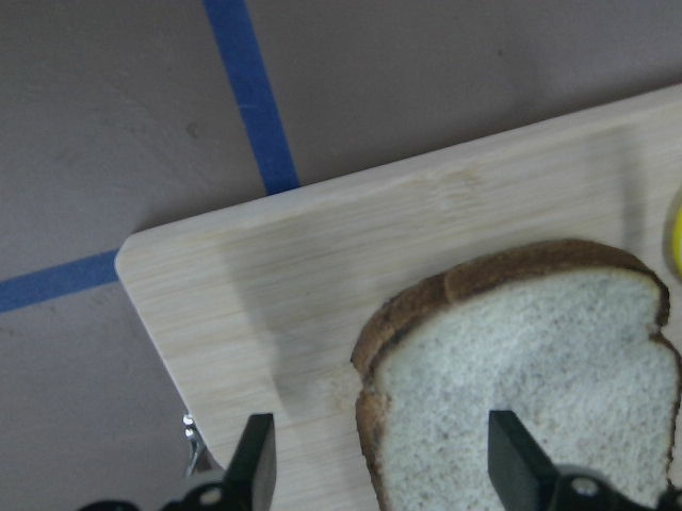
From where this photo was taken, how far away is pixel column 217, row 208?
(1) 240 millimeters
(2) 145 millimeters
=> (2) 145 millimeters
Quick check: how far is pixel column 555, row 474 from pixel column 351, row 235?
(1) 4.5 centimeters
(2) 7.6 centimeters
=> (2) 7.6 centimeters
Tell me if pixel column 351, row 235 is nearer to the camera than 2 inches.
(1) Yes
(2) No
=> (2) No
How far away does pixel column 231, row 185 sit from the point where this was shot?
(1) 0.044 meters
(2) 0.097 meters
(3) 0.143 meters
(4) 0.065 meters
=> (3) 0.143 meters
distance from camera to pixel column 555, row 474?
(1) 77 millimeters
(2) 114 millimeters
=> (2) 114 millimeters
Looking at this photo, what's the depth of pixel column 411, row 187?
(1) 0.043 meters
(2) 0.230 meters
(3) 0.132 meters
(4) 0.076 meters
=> (3) 0.132 meters
